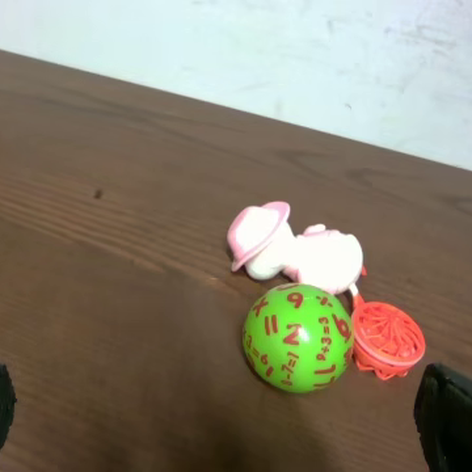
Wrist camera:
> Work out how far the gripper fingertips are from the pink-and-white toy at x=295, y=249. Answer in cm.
Looks like 24.6 cm.
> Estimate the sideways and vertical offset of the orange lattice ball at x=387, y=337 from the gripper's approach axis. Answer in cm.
The gripper should go 12.2 cm to the right and 11.5 cm down.
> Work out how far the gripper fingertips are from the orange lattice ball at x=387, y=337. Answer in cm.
Looks like 22.9 cm.
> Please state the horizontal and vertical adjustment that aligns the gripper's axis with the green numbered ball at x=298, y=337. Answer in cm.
Aligning the claw with the green numbered ball at x=298, y=337 in the gripper's frame takes 5.1 cm to the right and 8.1 cm down.
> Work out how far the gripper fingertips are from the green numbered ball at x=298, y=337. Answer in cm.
Looks like 14.9 cm.
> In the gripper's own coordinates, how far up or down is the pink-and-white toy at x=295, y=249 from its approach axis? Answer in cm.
The TCP, moving up or down in the tool frame to center on the pink-and-white toy at x=295, y=249, needs to go 8.2 cm down.
